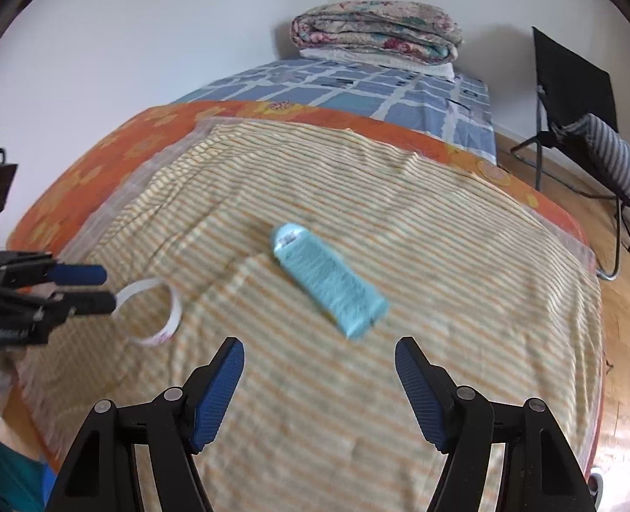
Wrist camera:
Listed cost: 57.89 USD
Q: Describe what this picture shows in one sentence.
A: A gripper with two black, blue-padded fingers is held over a striped cloth with a light blue packet and a white ring on it, with folded bedding and a black chair in the background.
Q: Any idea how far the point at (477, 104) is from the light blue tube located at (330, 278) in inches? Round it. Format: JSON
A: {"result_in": 32}
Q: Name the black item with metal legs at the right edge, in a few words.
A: A chair
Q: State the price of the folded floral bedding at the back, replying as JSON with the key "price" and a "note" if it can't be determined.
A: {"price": null, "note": "The price can't be told from the photo."}
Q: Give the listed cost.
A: 57.89 USD
